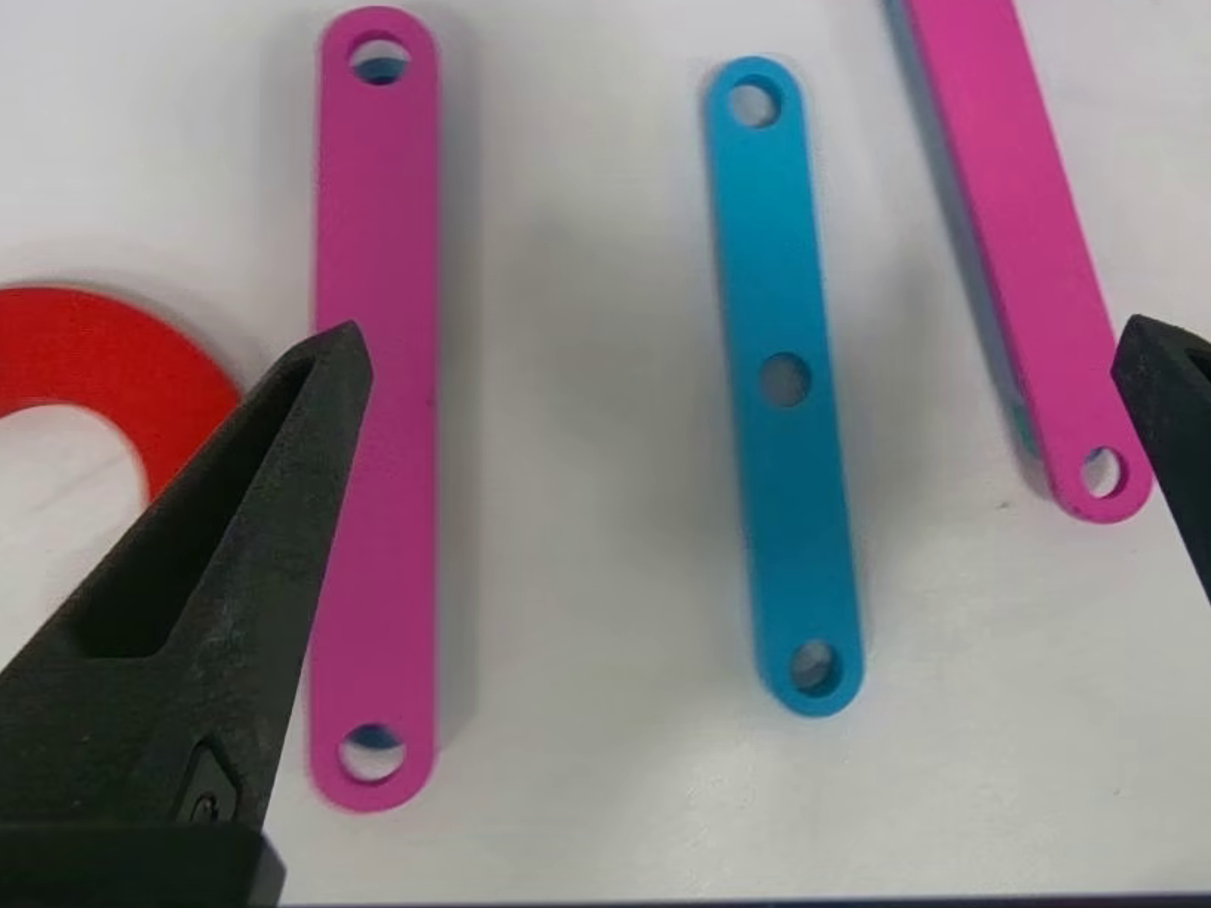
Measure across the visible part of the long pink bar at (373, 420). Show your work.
Physical size ≈ 13.1 cm
Endpoints: (371, 811), (376, 8)
Size in pixels = √((376 − 371)² + (811 − 8)²) = 803 px
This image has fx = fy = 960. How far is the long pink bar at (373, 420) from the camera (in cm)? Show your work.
Depth = focal length × physical size / size in pixels = 960 × 13.1 / 803 = 15.7 cm
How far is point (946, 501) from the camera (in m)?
0.179
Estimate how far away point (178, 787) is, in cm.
7.0
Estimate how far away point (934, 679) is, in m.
0.176
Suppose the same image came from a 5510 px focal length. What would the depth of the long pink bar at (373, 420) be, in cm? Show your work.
Depth = focal length × physical size / size in pixels = 5510 × 13.1 / 803 = 89.9 cm
